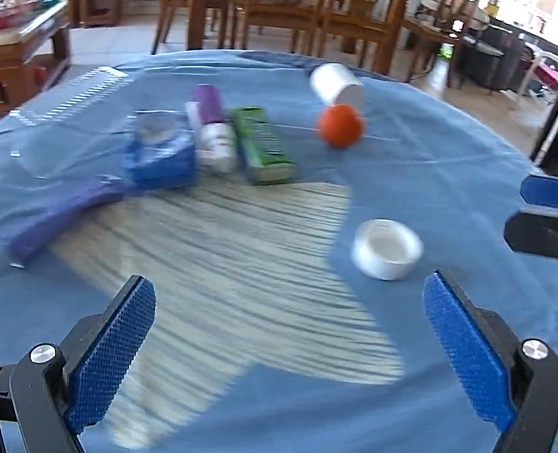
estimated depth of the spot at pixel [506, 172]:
31.8 centimeters.
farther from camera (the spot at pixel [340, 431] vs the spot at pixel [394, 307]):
The spot at pixel [394, 307].
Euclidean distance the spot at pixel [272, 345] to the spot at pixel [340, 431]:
5.3 centimeters.
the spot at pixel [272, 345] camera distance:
17.1 centimeters.
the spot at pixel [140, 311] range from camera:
10.2 centimeters.
